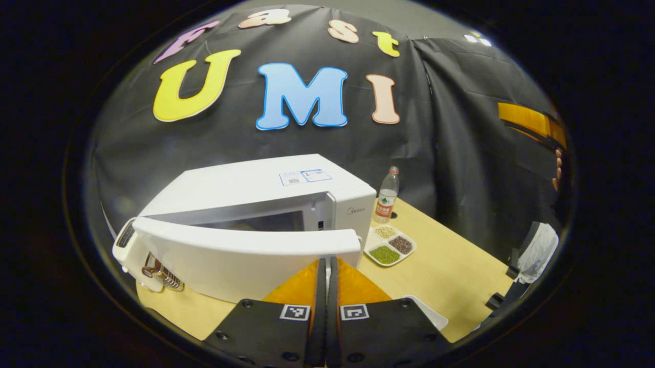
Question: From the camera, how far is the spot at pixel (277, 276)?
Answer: Estimated at 135 mm.

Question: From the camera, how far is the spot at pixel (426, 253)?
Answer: Estimated at 415 mm.

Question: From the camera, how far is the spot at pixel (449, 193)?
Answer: Estimated at 760 mm.

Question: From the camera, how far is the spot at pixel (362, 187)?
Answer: Estimated at 264 mm.

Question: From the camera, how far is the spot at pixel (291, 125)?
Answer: Estimated at 545 mm.

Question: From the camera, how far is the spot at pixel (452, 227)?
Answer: Estimated at 762 mm.

